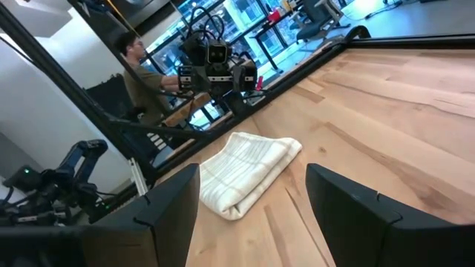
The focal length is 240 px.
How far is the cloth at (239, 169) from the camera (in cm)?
43.5
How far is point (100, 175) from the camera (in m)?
3.694
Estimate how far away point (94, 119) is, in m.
0.699
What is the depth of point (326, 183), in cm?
8.8
